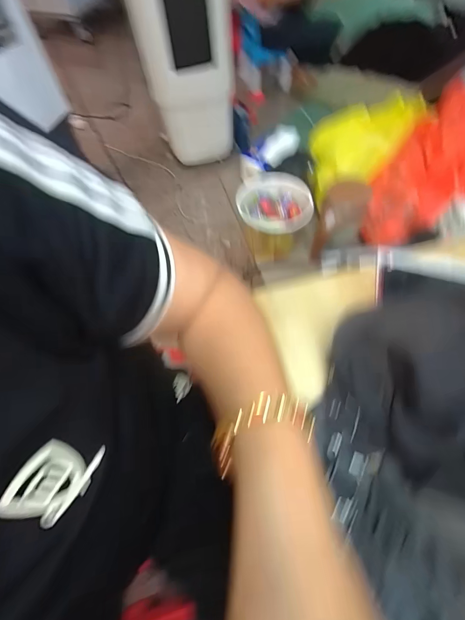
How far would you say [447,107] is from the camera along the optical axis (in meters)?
0.574

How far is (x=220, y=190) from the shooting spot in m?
1.497

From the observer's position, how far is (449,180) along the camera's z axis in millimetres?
573

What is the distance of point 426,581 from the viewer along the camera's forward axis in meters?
0.199

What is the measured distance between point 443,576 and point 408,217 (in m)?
0.622

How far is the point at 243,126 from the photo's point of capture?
1557 millimetres

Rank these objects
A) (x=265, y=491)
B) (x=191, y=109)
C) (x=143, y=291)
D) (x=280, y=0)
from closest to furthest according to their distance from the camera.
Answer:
(x=265, y=491), (x=143, y=291), (x=191, y=109), (x=280, y=0)

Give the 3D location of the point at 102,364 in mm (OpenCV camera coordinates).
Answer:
(-73, 31, 173)

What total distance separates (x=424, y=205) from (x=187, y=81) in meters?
1.105

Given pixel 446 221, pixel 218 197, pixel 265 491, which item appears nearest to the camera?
pixel 265 491

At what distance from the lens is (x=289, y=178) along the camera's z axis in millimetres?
637

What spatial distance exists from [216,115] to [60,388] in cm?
145.5

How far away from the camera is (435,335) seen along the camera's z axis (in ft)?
0.930

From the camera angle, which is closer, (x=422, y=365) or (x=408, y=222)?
(x=422, y=365)

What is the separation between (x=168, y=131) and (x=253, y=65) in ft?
3.530

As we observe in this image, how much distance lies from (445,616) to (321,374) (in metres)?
0.209

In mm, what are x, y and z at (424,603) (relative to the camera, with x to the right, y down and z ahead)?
(126, 192, 191)

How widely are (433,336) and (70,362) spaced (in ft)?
0.998

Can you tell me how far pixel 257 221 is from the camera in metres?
0.585

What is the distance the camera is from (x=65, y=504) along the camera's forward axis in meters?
0.158

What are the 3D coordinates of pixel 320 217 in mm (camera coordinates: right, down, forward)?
(200, -206, 675)

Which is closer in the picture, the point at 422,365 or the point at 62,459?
the point at 62,459

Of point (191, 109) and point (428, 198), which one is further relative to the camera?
point (191, 109)
